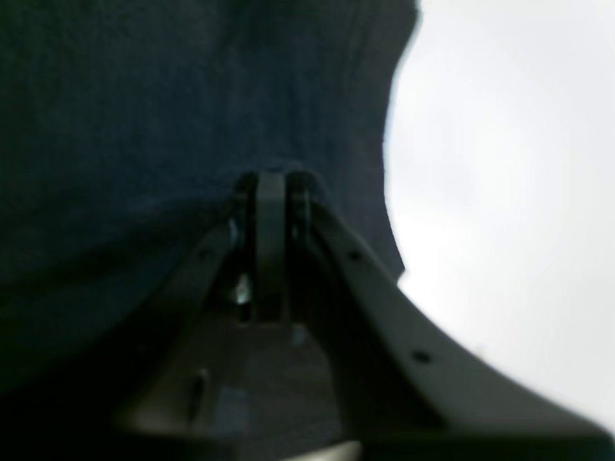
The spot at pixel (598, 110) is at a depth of 17 cm.
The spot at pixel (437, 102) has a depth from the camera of 17 cm.
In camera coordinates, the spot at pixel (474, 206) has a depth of 18 cm.
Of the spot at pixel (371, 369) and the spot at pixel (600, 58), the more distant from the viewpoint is the spot at pixel (600, 58).
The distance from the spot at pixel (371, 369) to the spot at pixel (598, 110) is 18 cm.
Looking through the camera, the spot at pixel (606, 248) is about 18 cm away.
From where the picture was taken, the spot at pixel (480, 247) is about 18 cm away.
